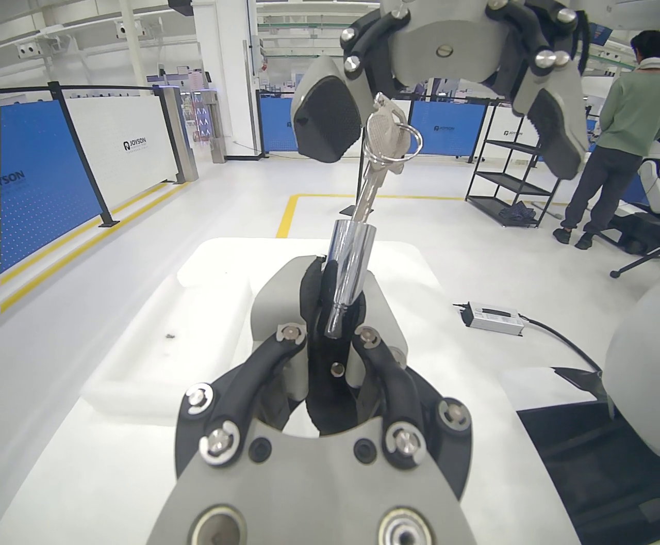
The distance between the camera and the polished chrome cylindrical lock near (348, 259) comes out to 10.7 centimeters.
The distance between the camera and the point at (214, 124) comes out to 427.9 centimeters.
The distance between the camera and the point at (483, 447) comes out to 28.0 centimeters.
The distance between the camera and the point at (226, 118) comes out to 440.6 centimeters.
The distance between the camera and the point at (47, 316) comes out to 130.7 centimeters.
